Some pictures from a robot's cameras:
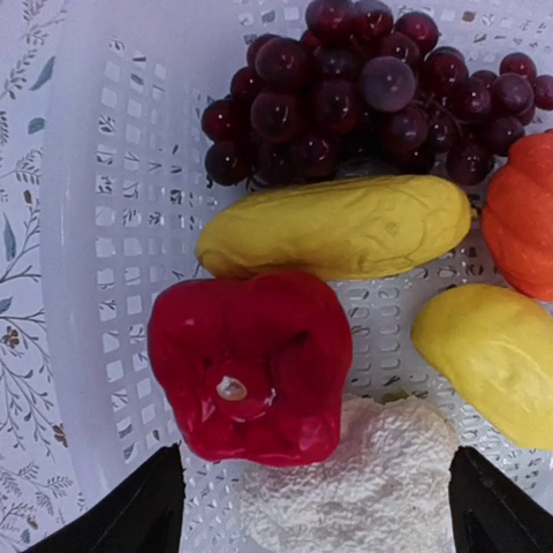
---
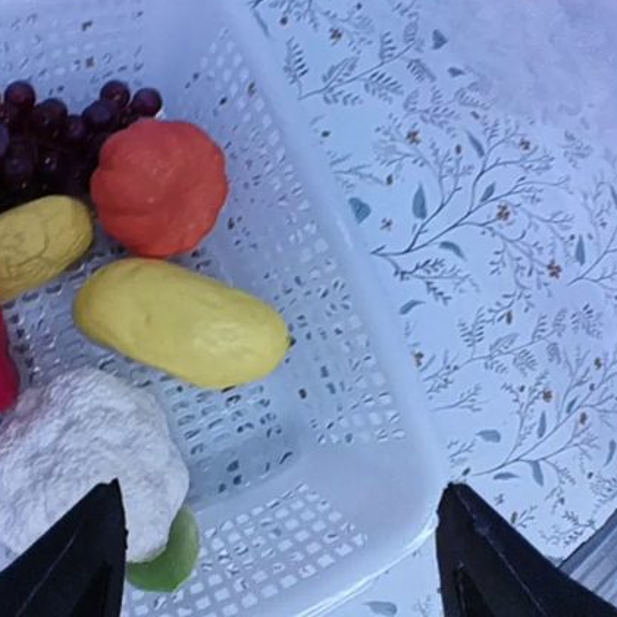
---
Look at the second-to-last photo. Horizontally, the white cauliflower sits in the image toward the right.
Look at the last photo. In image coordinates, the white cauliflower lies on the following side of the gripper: left.
